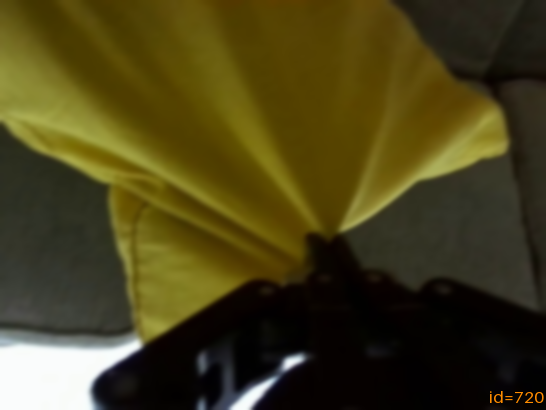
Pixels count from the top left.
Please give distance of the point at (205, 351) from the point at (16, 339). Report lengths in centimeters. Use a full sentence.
The Euclidean distance from the point at (205, 351) to the point at (16, 339) measures 57.6 cm.
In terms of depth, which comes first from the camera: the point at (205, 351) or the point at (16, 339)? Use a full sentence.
Depth-wise, of the point at (205, 351) and the point at (16, 339), the nearer is the point at (205, 351).
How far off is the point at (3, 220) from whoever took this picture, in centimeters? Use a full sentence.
The depth at the point at (3, 220) is 51.0 cm.
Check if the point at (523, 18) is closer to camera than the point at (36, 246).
no
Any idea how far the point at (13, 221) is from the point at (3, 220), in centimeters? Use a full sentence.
The point at (3, 220) lies at a distance from the point at (13, 221) of about 1.1 cm.
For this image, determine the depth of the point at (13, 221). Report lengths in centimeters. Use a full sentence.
Seen from the camera, the point at (13, 221) lies at a depth of 51.3 cm.
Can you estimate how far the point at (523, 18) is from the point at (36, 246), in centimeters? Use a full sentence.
From the point at (36, 246) to the point at (523, 18) it is 85.5 cm.
